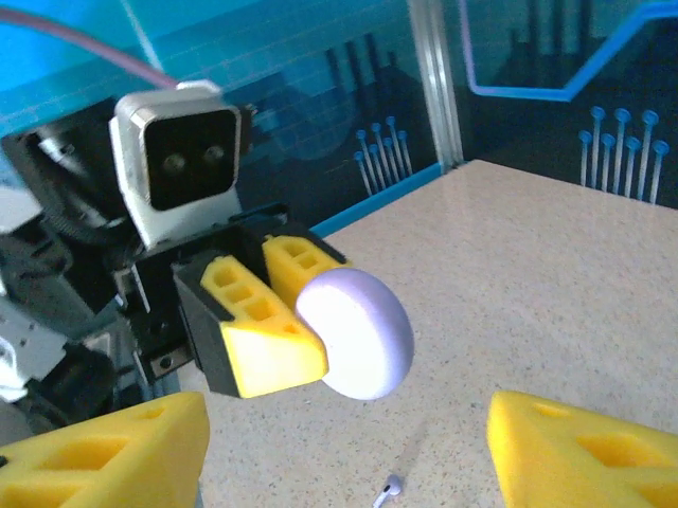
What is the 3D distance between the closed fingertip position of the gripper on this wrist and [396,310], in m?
0.05

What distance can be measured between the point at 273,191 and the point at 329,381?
69.7cm

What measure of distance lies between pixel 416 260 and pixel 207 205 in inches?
19.17

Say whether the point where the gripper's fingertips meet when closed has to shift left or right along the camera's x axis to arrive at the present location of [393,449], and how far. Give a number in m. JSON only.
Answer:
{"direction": "right", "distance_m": 0.051}

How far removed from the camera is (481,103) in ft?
2.67

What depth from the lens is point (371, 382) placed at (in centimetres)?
14.2

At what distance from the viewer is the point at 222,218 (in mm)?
216

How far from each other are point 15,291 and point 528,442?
0.31m

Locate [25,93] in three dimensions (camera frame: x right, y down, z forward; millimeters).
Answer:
(-456, -239, 595)

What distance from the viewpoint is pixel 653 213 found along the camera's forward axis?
582 millimetres

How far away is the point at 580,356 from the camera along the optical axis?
0.43 metres

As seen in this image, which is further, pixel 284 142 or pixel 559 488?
pixel 284 142

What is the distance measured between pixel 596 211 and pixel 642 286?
7.11 inches

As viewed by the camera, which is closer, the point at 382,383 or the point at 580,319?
the point at 382,383

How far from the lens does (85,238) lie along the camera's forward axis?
9.00 inches

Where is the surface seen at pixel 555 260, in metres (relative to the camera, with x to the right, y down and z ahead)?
(0.291, 0.003, 0.559)

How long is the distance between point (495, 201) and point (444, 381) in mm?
398

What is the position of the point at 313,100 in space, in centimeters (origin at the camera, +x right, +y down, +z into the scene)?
(-5.2, -30.0, 78.3)

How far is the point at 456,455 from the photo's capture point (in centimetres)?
38.3

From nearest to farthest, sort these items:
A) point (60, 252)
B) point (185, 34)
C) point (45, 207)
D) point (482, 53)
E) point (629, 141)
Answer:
point (45, 207) < point (60, 252) < point (629, 141) < point (185, 34) < point (482, 53)

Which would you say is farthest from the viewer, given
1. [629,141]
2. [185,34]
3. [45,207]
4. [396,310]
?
[185,34]

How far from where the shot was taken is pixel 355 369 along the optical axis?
14.4 centimetres

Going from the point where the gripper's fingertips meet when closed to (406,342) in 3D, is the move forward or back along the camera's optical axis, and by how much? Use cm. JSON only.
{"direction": "forward", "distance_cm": 4.8}

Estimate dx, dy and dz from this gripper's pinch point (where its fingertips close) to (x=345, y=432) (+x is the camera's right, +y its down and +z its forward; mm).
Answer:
(4, 149, 343)

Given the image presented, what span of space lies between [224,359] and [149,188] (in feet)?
0.24

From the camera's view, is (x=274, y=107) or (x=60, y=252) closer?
(x=60, y=252)

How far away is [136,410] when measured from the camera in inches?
3.19
